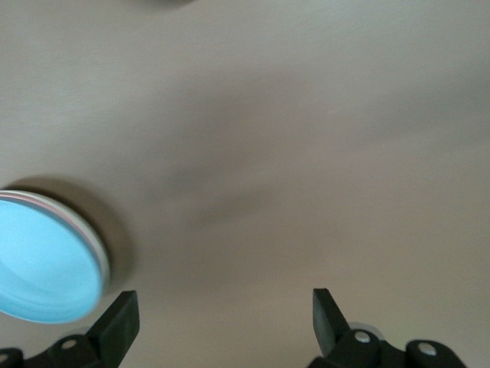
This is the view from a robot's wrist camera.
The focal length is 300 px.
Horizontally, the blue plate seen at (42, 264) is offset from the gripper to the left.
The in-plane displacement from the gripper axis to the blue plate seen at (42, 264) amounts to 249 millimeters left and 66 millimeters down.
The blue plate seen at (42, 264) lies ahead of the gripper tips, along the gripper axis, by 208 millimeters.
